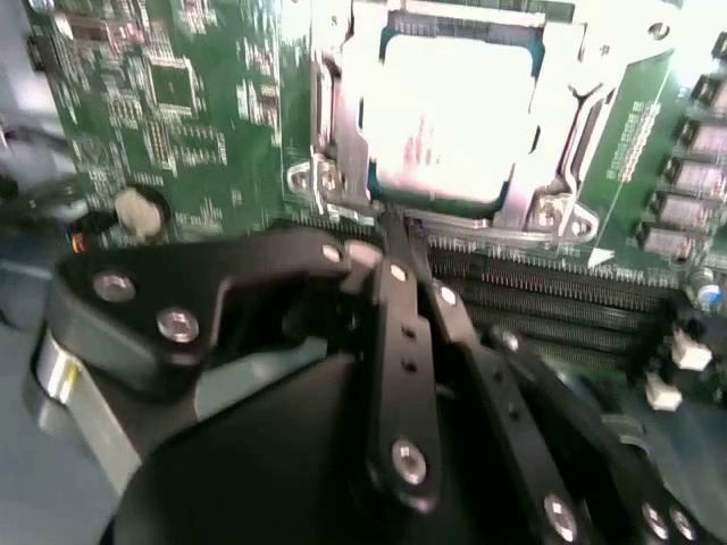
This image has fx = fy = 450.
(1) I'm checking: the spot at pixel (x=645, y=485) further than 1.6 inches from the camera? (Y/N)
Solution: Y
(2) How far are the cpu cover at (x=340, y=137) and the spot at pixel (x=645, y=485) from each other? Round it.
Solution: 5 inches
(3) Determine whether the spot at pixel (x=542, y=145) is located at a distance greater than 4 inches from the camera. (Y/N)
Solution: Y
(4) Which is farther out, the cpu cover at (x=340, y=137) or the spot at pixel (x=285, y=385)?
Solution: The cpu cover at (x=340, y=137) is farther.
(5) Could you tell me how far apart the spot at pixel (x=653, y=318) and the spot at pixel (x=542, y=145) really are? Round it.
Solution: Somewhere around 3 inches.
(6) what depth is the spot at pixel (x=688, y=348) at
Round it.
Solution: 5 inches.
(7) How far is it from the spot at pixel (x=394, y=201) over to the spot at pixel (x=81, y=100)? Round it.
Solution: I'd say 5 inches.
